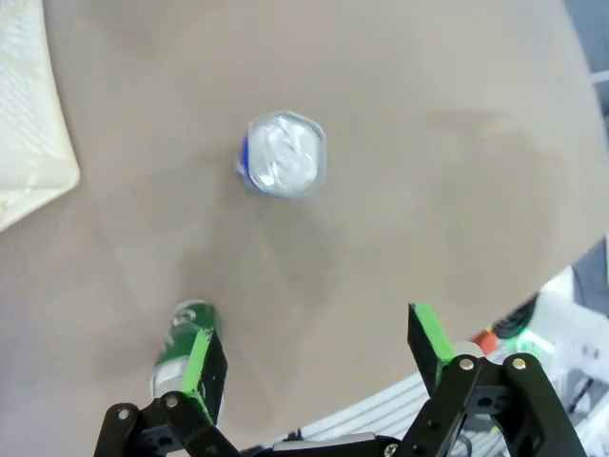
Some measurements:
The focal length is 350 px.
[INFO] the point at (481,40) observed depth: 0.384 meters
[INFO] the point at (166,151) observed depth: 0.310 meters
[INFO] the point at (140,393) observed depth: 0.328 meters
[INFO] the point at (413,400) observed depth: 0.555 meters
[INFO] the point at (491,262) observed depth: 0.415 meters
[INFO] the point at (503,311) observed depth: 0.433 meters
